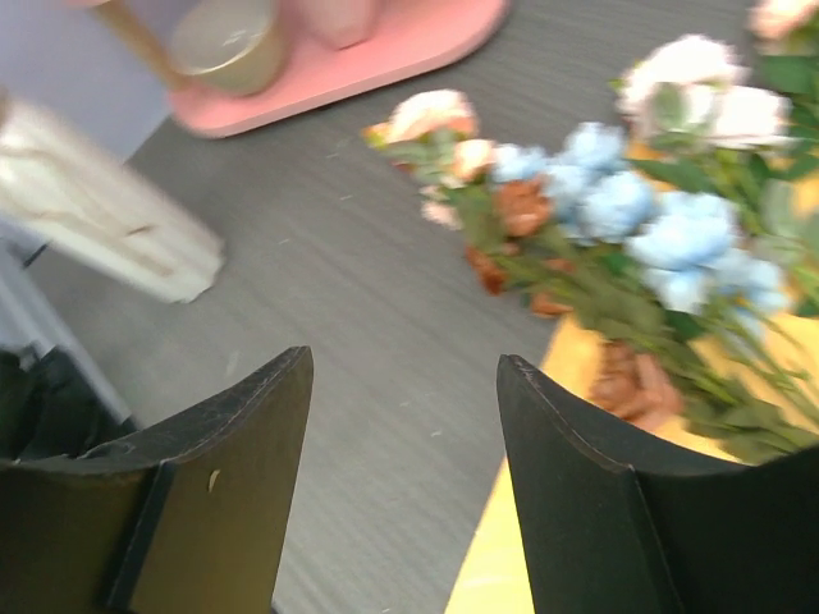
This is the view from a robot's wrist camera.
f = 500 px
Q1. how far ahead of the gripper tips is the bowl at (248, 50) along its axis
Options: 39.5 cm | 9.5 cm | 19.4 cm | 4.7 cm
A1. 39.5 cm

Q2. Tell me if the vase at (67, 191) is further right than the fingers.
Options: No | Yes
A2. No

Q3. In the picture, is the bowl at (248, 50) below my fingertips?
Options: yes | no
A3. no

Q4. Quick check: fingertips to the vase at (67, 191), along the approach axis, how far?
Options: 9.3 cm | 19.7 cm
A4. 19.7 cm

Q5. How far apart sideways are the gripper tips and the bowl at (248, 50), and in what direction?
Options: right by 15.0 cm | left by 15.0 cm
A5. left by 15.0 cm

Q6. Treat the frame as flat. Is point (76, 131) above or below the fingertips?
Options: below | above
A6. above

